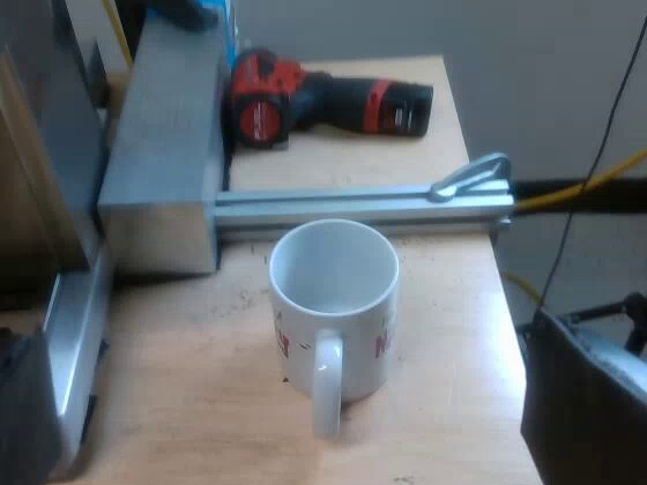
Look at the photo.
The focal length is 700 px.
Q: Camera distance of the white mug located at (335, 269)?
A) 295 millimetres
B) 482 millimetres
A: B) 482 millimetres
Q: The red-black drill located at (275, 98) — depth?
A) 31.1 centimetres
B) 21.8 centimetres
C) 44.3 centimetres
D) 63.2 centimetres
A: D) 63.2 centimetres
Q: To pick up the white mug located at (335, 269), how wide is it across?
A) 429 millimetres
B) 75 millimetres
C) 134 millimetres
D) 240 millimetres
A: B) 75 millimetres
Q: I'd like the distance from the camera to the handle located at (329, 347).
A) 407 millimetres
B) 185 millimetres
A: A) 407 millimetres
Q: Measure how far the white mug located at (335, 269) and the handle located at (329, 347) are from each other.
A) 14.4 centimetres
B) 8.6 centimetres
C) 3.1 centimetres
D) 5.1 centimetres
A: B) 8.6 centimetres
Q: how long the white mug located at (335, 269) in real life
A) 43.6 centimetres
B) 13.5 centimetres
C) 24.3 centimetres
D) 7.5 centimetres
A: B) 13.5 centimetres
